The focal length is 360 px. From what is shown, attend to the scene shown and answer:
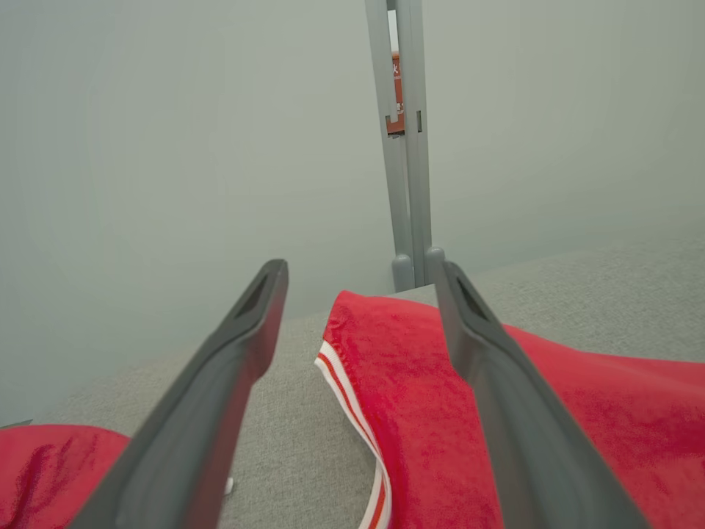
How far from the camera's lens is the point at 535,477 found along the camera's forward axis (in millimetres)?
55

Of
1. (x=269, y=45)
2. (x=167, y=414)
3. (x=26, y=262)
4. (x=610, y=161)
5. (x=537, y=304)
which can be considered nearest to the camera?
(x=167, y=414)

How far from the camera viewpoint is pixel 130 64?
18.37 inches

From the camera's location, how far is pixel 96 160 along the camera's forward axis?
513mm

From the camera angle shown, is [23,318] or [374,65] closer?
[374,65]

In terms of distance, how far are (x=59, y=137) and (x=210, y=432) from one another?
619mm

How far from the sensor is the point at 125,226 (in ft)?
1.86

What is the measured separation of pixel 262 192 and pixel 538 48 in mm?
505

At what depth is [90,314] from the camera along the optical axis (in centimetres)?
62.8

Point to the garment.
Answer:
(632, 422)

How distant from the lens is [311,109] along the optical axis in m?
0.54

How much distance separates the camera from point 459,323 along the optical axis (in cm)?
8.5

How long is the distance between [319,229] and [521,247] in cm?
42.3

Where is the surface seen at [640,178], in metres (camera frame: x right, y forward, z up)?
(0.588, 0.714, 0.177)

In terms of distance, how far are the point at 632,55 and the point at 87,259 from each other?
991mm

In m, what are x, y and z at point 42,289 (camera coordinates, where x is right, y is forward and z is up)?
(-0.527, 0.589, -0.043)

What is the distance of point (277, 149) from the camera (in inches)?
21.97

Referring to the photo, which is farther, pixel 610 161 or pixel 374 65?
pixel 610 161
